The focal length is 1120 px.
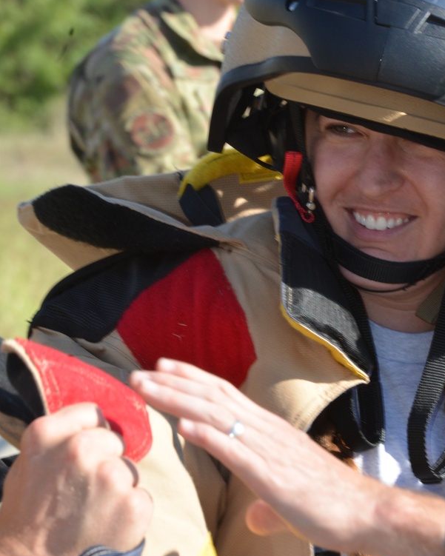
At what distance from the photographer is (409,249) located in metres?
2.42

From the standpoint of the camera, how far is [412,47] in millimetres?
2204

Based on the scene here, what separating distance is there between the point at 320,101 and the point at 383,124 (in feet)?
0.48

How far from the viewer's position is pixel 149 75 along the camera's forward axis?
16.6 feet

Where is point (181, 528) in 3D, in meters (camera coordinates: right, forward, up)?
(-0.07, 2.00, -0.44)

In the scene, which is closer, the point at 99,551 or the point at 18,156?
the point at 99,551

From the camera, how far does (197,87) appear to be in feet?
17.1

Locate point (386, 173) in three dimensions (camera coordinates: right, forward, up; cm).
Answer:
(35, 238, 22)

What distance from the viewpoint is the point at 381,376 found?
2.40m

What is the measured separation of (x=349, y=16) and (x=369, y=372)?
0.73m

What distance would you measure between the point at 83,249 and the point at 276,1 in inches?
27.4

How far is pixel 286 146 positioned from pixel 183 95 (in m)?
2.61

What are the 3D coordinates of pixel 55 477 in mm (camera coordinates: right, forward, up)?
(-264, 1777, -315)

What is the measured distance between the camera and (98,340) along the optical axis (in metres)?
2.29

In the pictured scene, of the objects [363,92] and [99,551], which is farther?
[363,92]

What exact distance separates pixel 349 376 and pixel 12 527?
0.76 metres

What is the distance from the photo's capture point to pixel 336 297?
2353 mm

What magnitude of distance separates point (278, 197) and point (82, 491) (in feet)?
3.35

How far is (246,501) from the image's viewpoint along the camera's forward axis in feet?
7.19

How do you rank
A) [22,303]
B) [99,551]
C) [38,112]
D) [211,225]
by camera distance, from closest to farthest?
[99,551], [211,225], [22,303], [38,112]

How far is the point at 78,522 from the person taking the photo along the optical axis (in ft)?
5.79

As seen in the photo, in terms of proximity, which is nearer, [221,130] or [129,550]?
[129,550]

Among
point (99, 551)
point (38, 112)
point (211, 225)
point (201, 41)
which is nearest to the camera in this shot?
point (99, 551)
